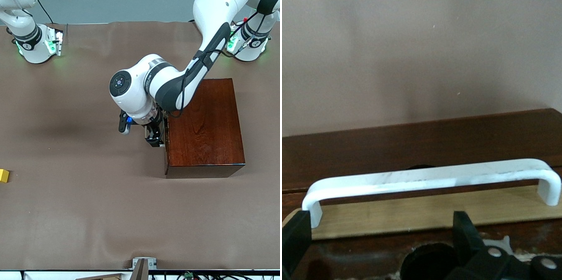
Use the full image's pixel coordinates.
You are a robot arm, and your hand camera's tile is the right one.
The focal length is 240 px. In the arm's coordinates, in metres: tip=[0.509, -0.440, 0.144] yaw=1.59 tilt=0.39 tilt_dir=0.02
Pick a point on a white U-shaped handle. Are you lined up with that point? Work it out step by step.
White U-shaped handle: at (432, 179)
Where the gripper would land: (381, 224)
Error right in the image ~ 0.033 m
Error up in the image ~ 0.036 m
Image right, in the arm's axes = (cos(yaw), sin(yaw)) = (cos(1.59), sin(1.59)) = (-0.019, 1.000)
Image up, in the arm's axes = (-sin(yaw), cos(yaw)) = (-1.000, -0.019)
Move = error right * image right + error up * image up = 0.033 * (-0.019, 1.000) + 0.036 * (-1.000, -0.019) = (-0.037, 0.032) m
New position = tip + move = (0.509, -0.440) + (-0.037, 0.032) = (0.472, -0.408) m
Length of the move = sqrt((-0.037)**2 + 0.032**2) = 0.049 m
Lined up (within 0.02 m)? 0.049 >= 0.02, so no
